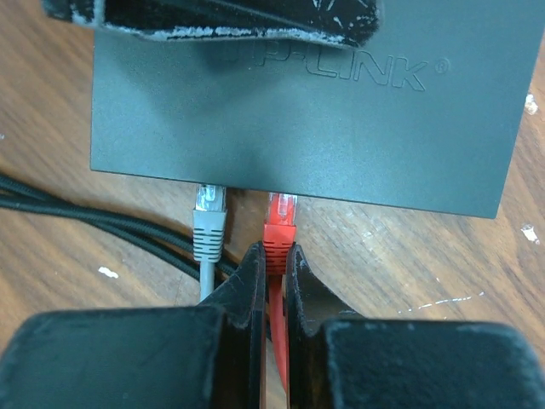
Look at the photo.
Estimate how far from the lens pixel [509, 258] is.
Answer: 16.5 cm
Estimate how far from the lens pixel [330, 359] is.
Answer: 3.2 cm
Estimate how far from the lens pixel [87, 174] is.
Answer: 14.6 cm
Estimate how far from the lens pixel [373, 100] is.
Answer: 12.4 cm
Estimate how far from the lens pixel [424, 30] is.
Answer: 12.2 cm
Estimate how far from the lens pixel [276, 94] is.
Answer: 12.2 cm
